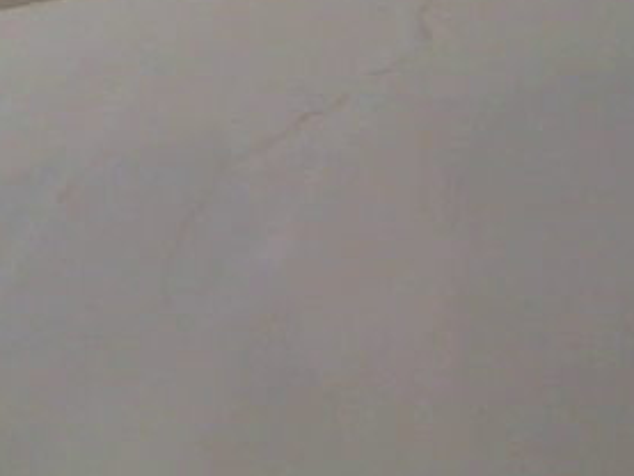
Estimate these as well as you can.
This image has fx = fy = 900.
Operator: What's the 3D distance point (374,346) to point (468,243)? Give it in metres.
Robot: approx 0.049 metres
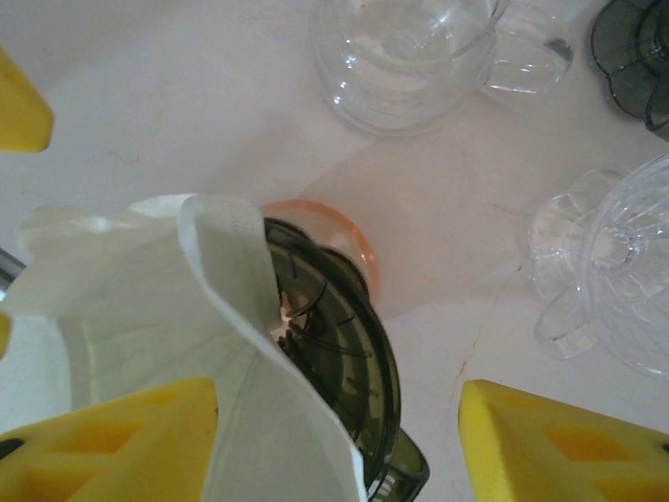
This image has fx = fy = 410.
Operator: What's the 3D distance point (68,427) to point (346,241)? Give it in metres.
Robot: approx 0.210 metres
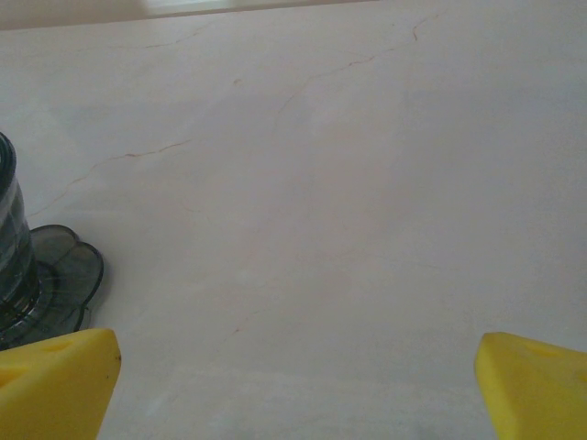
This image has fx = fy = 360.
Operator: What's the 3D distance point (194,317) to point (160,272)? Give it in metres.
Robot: approx 0.036 metres
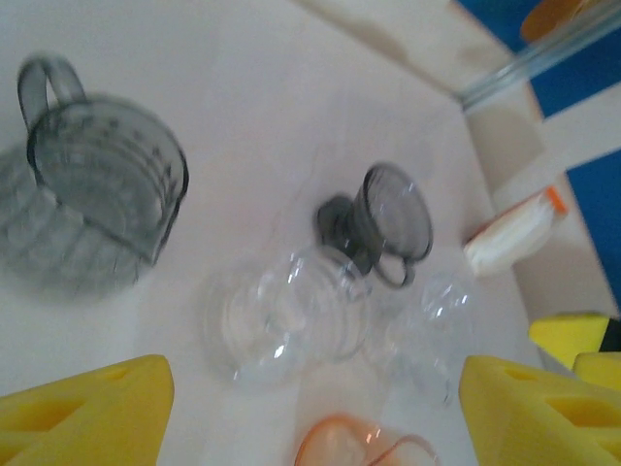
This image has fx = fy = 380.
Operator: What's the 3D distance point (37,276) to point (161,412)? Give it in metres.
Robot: approx 0.177 metres
